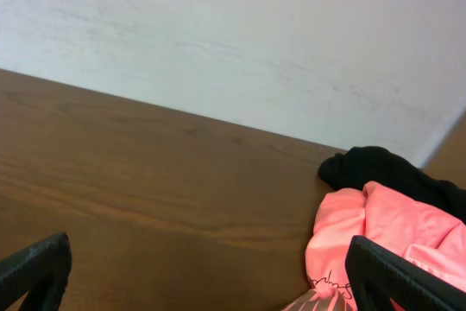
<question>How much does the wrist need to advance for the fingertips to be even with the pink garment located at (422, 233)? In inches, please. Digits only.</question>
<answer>6.5</answer>
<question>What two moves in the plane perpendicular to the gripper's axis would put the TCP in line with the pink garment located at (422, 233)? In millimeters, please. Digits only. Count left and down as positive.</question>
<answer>-228, 129</answer>
